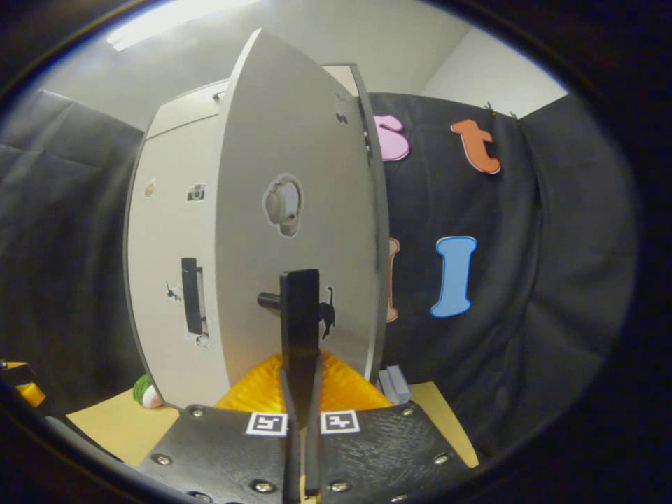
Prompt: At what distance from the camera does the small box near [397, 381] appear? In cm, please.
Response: It's about 45.5 centimeters away.

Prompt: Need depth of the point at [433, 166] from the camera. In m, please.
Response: Approximately 0.647 meters.

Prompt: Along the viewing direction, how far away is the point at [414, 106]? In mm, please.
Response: It's about 660 millimeters away.

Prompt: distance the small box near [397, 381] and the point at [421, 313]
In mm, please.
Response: Around 282 millimeters.

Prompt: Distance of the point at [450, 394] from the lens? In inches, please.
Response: 27.0 inches, roughly.

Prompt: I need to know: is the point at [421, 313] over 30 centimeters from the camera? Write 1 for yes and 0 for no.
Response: 1

